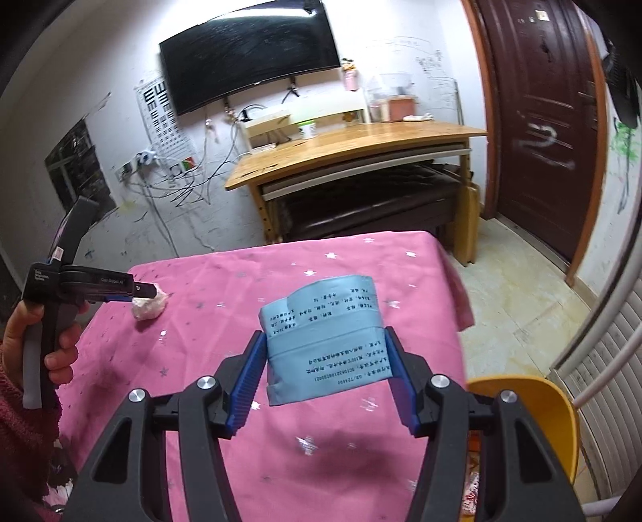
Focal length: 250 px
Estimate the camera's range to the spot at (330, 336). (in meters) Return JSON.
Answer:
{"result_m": 0.096}
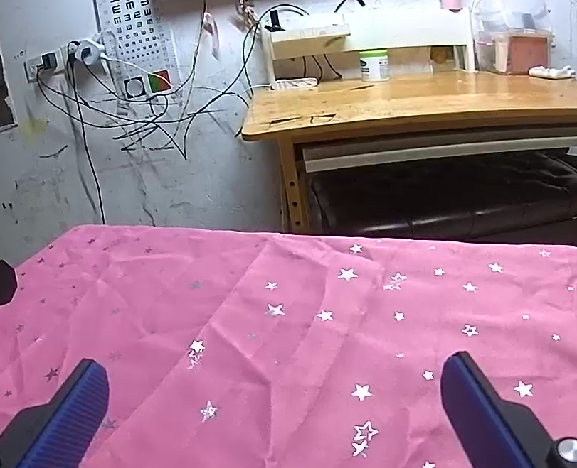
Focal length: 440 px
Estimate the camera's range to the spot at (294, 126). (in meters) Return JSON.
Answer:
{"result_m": 0.853}
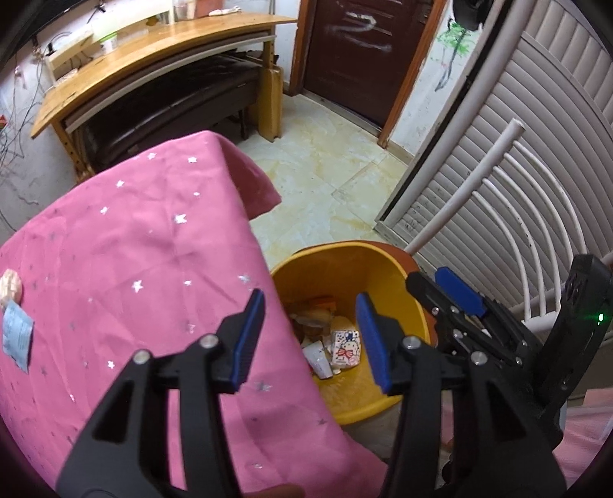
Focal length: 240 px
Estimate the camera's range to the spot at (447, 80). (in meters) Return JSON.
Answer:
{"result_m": 0.848}
